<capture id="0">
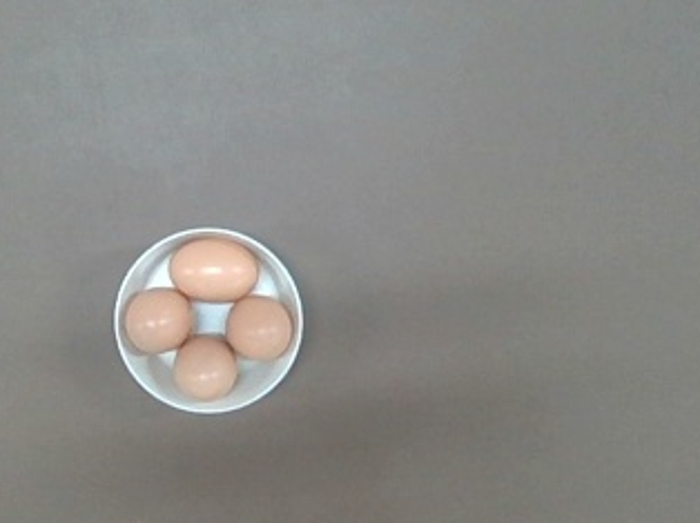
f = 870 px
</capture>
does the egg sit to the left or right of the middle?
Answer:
Left.
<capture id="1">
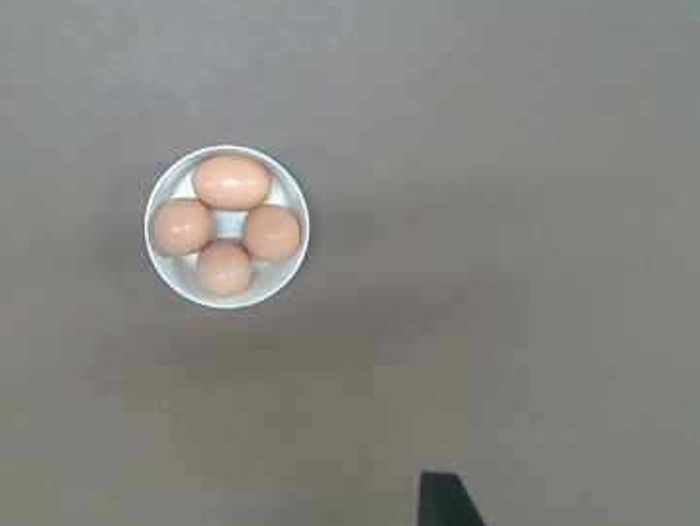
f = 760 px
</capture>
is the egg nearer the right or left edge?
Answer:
Left.
